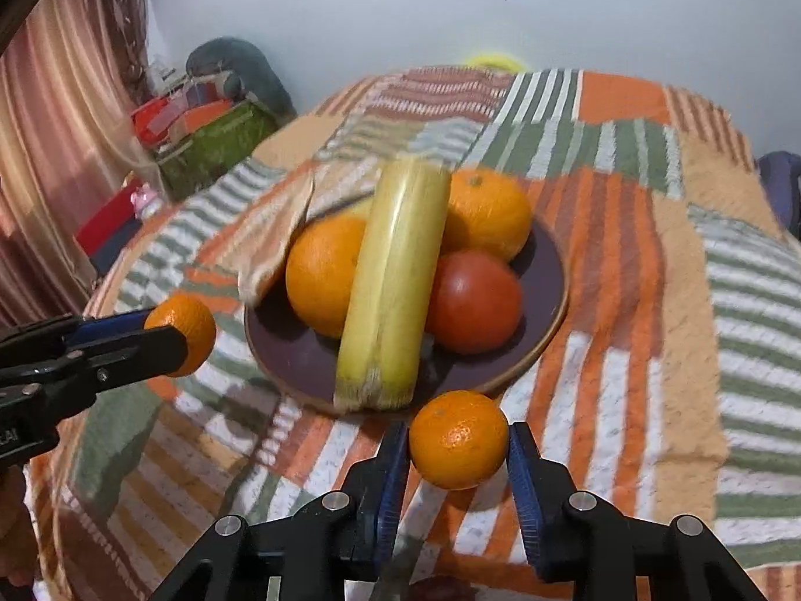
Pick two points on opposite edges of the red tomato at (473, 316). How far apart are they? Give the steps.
Physical span ≈ 4.7 cm
Edge pixels: (467, 354), (485, 253)
Span in pixels = √((485 - 467)² + (354 - 253)²) = 103 px
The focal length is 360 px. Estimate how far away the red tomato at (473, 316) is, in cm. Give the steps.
Distance from the camera = focal length · physical span / span in pixels = 360 · 4.7 / 103 = 16.4 cm
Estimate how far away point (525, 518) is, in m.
0.084
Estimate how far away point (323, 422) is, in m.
0.163
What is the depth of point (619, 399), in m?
0.155
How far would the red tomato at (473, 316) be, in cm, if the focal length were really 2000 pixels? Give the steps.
Distance from the camera = focal length · physical span / span in pixels = 2000 · 4.7 / 103 = 91.3 cm
